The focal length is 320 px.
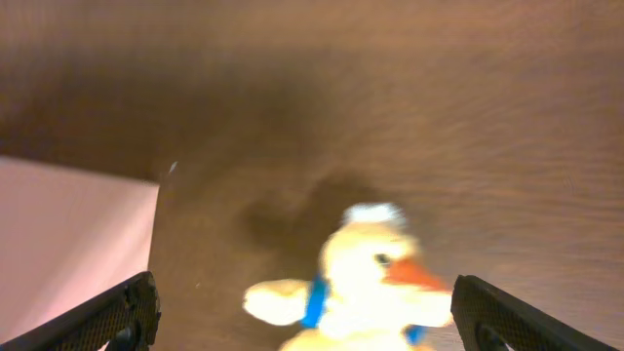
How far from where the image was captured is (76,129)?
24.0 cm

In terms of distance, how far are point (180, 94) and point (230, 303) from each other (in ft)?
0.497

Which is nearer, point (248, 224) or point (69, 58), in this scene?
point (248, 224)

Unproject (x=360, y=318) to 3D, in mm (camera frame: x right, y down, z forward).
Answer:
(23, 66, 144)

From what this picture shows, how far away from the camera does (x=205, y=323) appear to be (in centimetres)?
20.4

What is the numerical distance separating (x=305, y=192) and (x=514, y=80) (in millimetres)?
150

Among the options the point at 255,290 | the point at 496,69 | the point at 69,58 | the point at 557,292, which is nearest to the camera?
the point at 255,290

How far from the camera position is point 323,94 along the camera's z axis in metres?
0.215

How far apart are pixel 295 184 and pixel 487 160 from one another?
121 mm

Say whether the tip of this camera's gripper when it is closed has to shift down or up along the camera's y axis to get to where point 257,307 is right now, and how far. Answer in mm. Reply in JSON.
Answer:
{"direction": "down", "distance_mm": 30}

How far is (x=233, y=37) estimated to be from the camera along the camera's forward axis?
0.761ft

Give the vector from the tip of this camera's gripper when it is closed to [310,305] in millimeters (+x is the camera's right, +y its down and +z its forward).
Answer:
(1, 28, 56)

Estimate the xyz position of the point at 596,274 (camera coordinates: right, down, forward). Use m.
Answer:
(0.161, 0.056, 0.176)

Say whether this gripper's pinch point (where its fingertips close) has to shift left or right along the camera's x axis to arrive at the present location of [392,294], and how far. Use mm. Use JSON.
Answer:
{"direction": "right", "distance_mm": 38}

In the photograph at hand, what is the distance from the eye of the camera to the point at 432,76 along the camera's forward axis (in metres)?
0.206

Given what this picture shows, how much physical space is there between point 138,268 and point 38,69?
0.615ft

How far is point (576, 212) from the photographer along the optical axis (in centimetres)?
18.2

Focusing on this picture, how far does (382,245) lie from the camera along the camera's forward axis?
0.506ft

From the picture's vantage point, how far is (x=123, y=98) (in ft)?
0.780

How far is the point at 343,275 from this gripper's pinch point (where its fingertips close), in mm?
61

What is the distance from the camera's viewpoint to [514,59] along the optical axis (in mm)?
200

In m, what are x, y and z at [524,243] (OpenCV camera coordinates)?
(0.126, 0.040, 0.184)

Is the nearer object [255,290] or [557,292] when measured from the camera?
[255,290]

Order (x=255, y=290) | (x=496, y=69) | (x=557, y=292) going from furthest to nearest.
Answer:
(x=496, y=69)
(x=557, y=292)
(x=255, y=290)

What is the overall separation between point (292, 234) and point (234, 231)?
0.130ft

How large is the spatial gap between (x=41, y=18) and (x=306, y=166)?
0.259 meters

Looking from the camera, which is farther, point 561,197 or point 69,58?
point 69,58
